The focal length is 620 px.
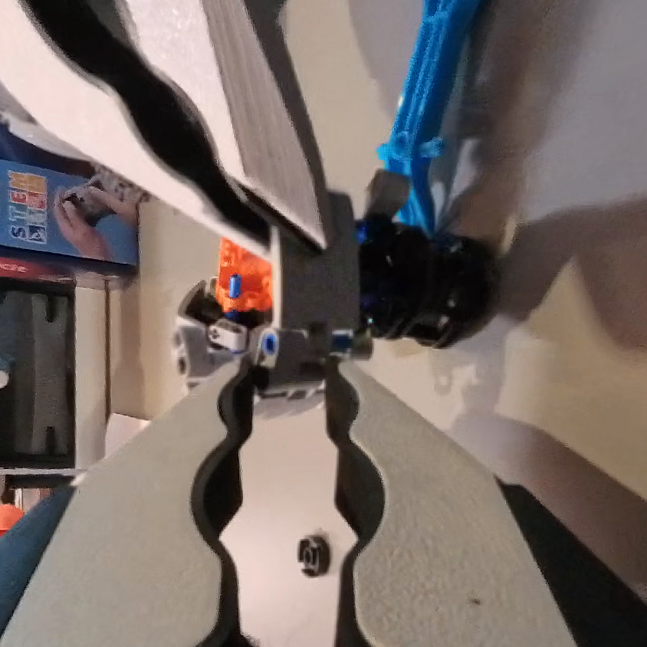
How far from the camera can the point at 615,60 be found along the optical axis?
146mm

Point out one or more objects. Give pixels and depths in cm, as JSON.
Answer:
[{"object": "small grey building-toy assembly", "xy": [293, 356], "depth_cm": 13.7}]

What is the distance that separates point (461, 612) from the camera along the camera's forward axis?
70mm

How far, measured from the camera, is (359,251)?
15.2 centimetres

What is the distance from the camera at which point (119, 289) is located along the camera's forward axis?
0.51 metres

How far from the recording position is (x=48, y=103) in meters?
0.14
